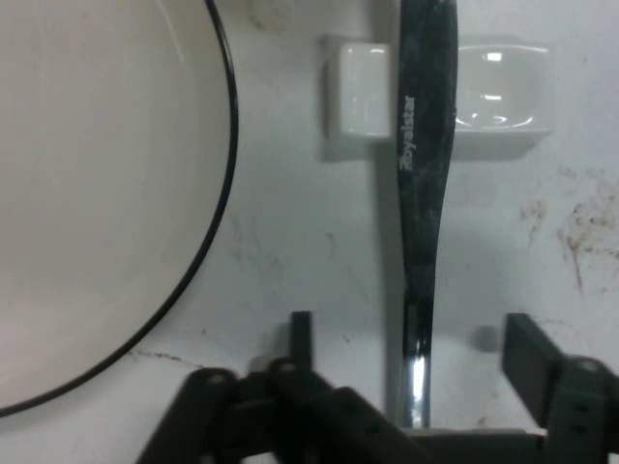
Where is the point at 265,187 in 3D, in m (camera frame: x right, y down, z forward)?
(-0.015, -0.015, 0.197)

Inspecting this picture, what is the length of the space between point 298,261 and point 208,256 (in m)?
0.03

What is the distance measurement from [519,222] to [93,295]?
5.73 inches

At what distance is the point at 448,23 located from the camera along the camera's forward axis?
7.10 inches

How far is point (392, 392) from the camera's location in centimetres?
20.3

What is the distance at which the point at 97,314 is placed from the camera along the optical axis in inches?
7.44

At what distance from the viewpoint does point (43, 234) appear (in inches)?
7.50

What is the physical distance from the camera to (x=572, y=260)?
0.676ft

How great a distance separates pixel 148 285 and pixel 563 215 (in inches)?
5.63

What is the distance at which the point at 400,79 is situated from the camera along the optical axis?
0.594ft

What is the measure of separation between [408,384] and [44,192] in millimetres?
135

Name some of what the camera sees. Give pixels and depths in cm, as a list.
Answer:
- knife (420, 193): 18.6 cm

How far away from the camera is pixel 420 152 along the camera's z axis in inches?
7.21

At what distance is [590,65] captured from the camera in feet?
0.67

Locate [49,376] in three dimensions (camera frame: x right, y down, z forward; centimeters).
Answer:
(-8.0, 4.5, 18.2)
